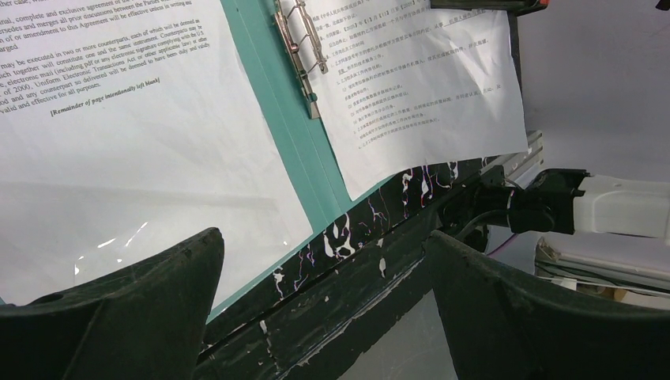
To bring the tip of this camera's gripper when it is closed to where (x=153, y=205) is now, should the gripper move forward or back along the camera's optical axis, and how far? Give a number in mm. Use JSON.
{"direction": "forward", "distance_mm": 96}

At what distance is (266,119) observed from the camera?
29.8cm

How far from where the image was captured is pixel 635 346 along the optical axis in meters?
0.051

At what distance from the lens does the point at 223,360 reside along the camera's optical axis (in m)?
0.295

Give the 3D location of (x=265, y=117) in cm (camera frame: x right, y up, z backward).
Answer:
(-5.5, 6.6, -29.7)

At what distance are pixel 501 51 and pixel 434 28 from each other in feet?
0.219

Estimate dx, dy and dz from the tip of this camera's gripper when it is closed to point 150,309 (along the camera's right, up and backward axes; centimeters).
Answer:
(-4.4, -1.3, 6.1)

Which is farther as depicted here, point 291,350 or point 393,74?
point 393,74

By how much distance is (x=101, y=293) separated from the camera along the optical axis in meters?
0.077

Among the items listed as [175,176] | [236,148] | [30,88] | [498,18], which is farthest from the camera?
[498,18]

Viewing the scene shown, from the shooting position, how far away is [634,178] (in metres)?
0.620

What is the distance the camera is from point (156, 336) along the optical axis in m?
0.091

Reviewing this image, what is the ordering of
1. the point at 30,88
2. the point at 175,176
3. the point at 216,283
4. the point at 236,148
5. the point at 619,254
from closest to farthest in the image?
the point at 216,283, the point at 30,88, the point at 175,176, the point at 236,148, the point at 619,254

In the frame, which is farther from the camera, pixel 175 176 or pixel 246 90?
pixel 246 90

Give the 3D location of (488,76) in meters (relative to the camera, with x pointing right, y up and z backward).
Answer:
(0.157, 0.115, -0.333)

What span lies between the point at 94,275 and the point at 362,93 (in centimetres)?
29.1

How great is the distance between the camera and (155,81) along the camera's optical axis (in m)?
0.239

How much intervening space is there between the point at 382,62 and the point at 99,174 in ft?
0.934

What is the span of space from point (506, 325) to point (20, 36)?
0.273m

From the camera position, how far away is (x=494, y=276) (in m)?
0.090

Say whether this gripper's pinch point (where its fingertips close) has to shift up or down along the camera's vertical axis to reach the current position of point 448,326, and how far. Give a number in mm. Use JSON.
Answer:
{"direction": "down", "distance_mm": 30}

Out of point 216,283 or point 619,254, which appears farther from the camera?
point 619,254

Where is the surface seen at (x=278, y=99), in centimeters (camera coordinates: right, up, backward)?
(-4.5, 8.4, -30.4)

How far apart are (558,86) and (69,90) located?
75.9 cm

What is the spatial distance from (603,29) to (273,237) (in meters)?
0.657

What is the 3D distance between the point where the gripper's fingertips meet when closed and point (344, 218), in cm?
22.1

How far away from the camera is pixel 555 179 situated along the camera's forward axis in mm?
450
